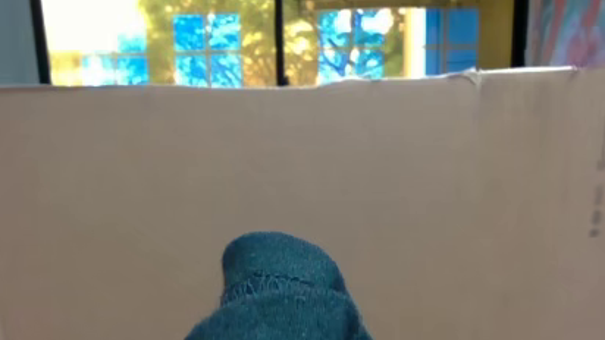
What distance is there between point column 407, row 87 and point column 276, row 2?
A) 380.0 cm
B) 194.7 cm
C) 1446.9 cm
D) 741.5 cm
B
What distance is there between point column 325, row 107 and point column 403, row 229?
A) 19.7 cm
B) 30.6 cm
A
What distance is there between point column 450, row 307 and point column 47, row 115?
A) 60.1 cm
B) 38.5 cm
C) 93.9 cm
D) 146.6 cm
A
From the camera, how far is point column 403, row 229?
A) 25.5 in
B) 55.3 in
A
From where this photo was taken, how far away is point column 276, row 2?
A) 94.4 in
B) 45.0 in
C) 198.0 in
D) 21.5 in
A
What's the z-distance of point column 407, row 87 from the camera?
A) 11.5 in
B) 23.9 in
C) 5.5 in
B
